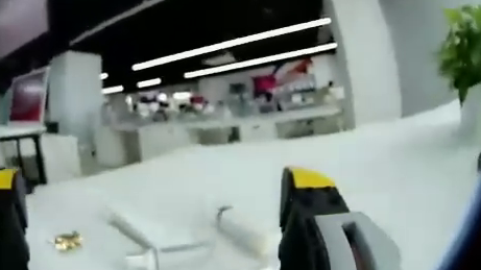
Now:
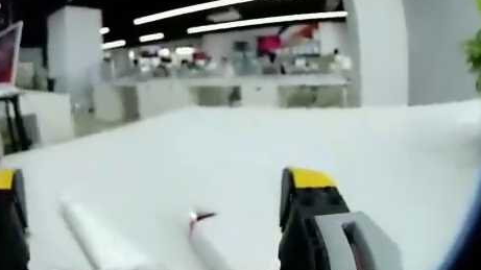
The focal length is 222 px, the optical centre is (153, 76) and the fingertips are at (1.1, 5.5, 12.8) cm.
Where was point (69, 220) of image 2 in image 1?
[117, 222]
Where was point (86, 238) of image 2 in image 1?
[135, 232]
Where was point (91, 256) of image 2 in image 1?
[143, 243]
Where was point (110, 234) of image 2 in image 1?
[154, 227]
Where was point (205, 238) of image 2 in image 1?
[230, 220]
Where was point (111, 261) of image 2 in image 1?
[160, 242]
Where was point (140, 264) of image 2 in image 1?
[183, 242]
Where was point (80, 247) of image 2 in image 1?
[131, 238]
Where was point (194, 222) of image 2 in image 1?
[219, 213]
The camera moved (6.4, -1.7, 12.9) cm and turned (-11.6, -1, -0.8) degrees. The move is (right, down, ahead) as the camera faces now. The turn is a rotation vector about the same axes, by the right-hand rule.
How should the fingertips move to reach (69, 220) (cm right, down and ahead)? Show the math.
In image 1: (117, 222)
Lens distortion: too large to triangulate
Estimated depth ~ 26.6 cm
Right of the camera ~ -12.8 cm
Down from the camera ~ 21.7 cm
Offset = (right, down, depth) - fingertips = (-12.8, 21.7, 26.6) - (1.1, 5.5, 12.8) = (-13.9, 16.2, 13.8) cm
If I closed now, would that point be between the fingertips? no
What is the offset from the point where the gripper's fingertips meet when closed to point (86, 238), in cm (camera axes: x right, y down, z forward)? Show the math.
In image 1: (135, 232)
Lens distortion: too large to triangulate
Estimated depth ~ 22.1 cm
Right of the camera ~ -8.8 cm
Down from the camera ~ 20.9 cm
Offset = (right, down, depth) - fingertips = (-8.8, 20.9, 22.1) - (1.1, 5.5, 12.8) = (-9.9, 15.4, 9.3) cm
If I closed now, would that point be between the fingertips? no
